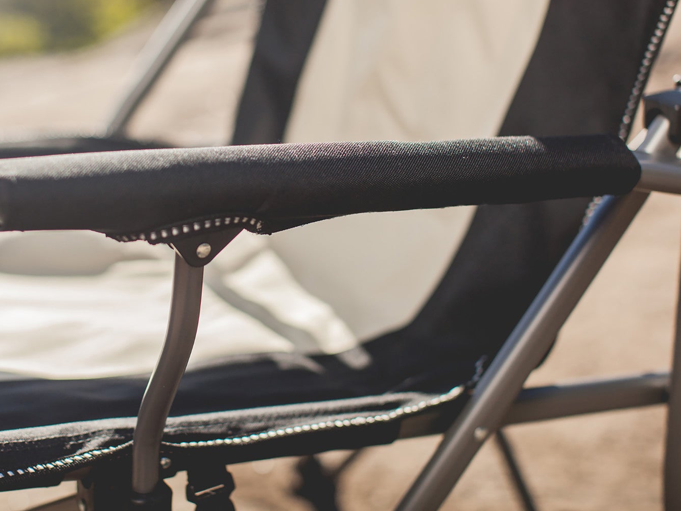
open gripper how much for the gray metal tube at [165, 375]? around 1.6 centimeters
